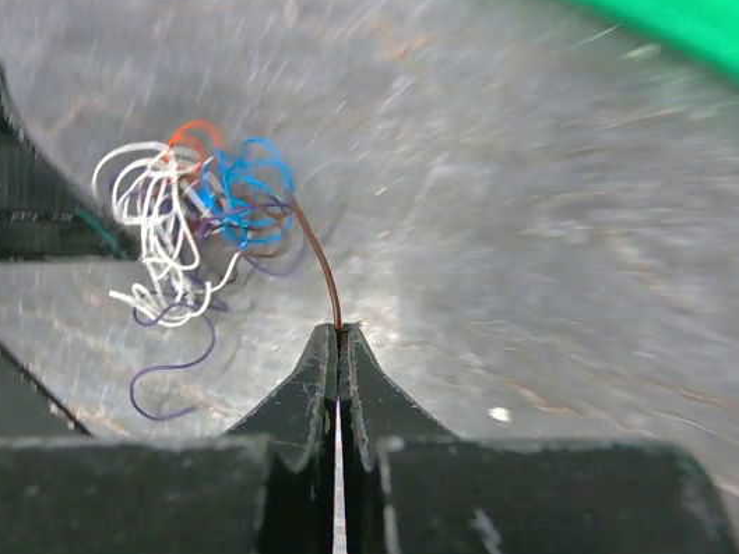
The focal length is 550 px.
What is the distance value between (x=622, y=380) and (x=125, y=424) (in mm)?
277

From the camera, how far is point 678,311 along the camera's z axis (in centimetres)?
25.9

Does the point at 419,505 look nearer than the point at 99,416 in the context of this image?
Yes

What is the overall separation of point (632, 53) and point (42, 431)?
0.411 m

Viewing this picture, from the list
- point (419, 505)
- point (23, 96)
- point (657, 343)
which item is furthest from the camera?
point (23, 96)

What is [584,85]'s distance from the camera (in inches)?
11.60

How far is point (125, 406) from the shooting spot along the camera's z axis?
12.85 inches

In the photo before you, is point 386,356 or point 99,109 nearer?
point 386,356

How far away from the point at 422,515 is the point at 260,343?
28.9cm

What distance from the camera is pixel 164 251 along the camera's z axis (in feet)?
1.121

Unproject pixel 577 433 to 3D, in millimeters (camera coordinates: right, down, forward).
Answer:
(97, 73, 259)

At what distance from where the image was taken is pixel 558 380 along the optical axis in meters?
0.267

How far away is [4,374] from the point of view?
35.5 cm

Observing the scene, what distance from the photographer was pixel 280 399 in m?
0.095

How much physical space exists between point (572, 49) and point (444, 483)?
0.319m

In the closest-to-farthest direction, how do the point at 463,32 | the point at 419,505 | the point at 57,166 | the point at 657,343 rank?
1. the point at 419,505
2. the point at 657,343
3. the point at 463,32
4. the point at 57,166

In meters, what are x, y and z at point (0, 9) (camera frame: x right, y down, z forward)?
(-0.311, -0.226, 0.441)

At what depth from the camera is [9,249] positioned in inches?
10.44

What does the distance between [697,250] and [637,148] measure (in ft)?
0.192

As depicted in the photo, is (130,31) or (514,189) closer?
(514,189)

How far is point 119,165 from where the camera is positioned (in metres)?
0.368

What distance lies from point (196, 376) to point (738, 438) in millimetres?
274

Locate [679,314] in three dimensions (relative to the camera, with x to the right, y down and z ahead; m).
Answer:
(0.144, 0.018, 0.259)
